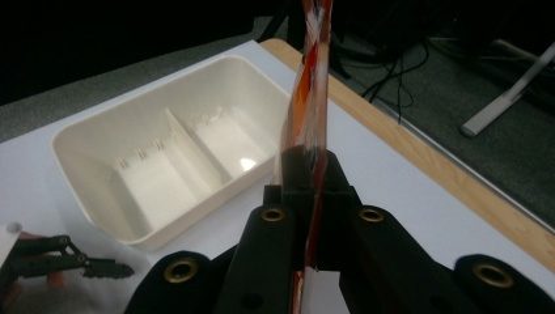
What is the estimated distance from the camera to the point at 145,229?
326 mm

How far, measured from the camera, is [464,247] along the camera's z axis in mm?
335

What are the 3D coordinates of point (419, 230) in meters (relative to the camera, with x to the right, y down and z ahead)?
(0.173, 0.090, 0.344)

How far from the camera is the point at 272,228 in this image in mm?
67

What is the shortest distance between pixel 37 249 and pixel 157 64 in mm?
1422

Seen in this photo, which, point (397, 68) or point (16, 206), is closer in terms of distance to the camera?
point (16, 206)

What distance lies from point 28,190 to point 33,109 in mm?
1227

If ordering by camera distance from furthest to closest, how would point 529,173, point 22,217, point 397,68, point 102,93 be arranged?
point 397,68 → point 102,93 → point 529,173 → point 22,217

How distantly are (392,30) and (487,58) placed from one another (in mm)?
635

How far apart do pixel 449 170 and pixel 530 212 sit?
96.4cm

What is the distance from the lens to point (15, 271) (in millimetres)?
224

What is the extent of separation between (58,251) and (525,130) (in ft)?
5.666

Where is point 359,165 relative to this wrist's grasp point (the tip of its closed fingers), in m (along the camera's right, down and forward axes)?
(0.106, 0.006, 0.283)

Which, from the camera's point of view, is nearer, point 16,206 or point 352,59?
point 16,206

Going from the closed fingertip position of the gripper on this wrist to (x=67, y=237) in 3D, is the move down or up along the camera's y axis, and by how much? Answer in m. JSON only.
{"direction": "down", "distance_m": 0.066}

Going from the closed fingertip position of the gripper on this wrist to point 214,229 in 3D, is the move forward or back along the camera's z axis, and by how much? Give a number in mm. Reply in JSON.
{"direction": "forward", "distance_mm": 219}

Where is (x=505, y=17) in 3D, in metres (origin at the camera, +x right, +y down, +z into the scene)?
(0.968, -0.588, 1.196)

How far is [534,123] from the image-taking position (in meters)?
1.340

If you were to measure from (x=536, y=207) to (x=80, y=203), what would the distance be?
142.5 centimetres

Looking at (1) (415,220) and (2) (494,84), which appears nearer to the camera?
(1) (415,220)

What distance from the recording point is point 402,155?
1.417 ft

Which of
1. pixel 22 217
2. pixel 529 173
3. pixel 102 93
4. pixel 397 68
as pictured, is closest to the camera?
pixel 22 217

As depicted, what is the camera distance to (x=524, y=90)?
1.328 meters

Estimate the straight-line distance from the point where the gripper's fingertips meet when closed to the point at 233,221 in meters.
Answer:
0.244

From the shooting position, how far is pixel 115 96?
1340 mm

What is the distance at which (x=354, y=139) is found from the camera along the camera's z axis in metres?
0.424

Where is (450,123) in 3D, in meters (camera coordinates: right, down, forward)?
(0.808, -0.153, 1.315)
